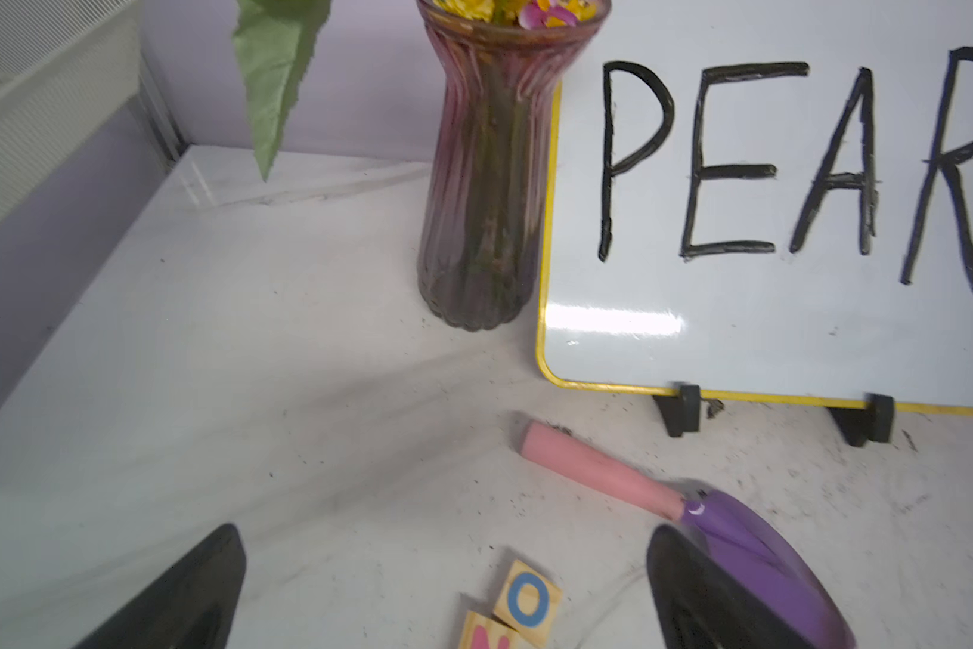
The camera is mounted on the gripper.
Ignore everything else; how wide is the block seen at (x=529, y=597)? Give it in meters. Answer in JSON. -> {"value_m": 0.032}
